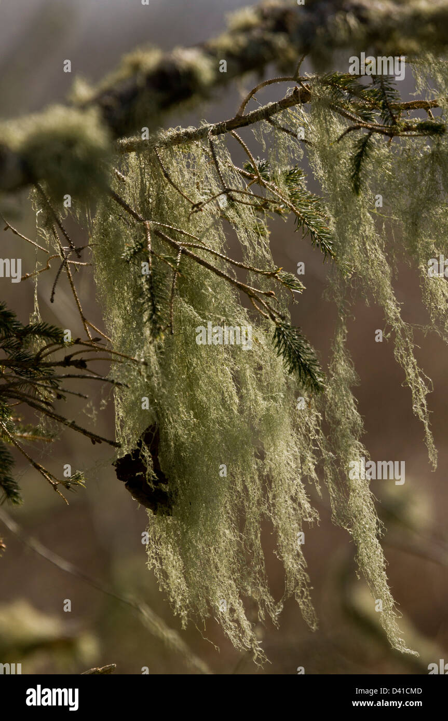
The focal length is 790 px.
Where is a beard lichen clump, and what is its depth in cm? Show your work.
Location: (205, 402)
Edge pixels: (147, 157), (259, 658)
Size in the image = √((259 − 147)² + (658 − 157)²) = 513 px
Real size ≈ 31.0 cm
Depth = focal length × real size ÷ size in the image = 790 × 31.0 ÷ 513 = 47.7 cm
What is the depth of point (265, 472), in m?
0.484
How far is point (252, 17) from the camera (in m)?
0.375
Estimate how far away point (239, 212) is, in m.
0.512
